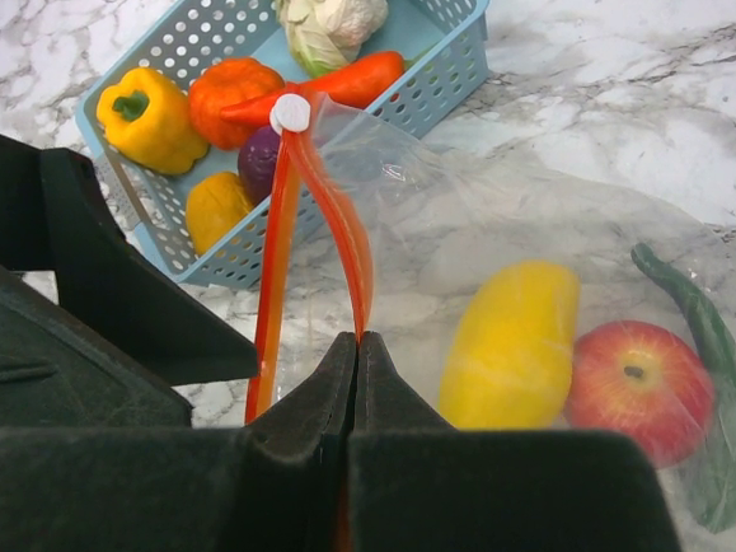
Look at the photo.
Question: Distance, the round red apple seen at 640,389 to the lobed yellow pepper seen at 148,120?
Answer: 39.4cm

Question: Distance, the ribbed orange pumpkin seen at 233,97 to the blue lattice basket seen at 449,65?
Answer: 16.8cm

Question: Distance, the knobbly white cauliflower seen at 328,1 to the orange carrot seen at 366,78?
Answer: 6.4cm

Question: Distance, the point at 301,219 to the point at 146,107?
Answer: 16.1cm

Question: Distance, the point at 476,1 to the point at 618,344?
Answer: 22.9cm

